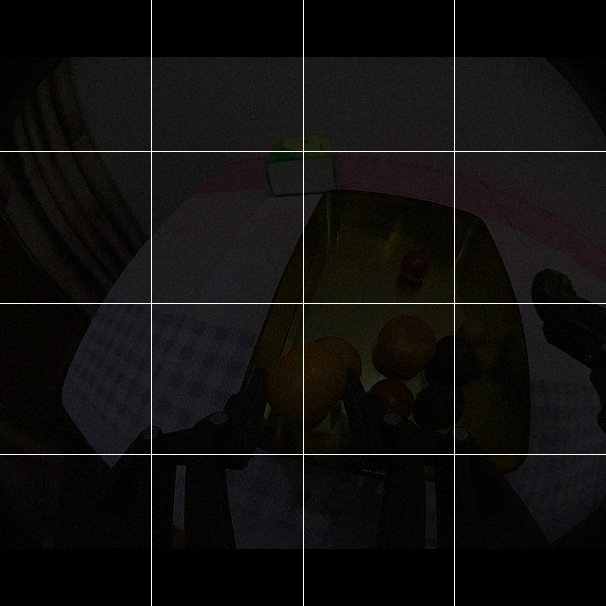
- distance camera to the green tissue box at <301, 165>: 0.271 meters
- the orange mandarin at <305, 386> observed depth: 0.095 meters
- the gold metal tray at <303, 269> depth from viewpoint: 0.196 meters
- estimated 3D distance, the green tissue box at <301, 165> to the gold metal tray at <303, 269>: 0.180 meters
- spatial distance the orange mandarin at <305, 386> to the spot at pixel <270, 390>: 0.018 meters
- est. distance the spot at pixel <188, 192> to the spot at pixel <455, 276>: 0.700 meters
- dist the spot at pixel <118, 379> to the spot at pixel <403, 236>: 0.348 meters
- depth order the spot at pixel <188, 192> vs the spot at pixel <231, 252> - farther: The spot at pixel <188, 192>
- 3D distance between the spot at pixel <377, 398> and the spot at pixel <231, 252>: 0.226 meters
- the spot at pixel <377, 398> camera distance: 0.092 meters
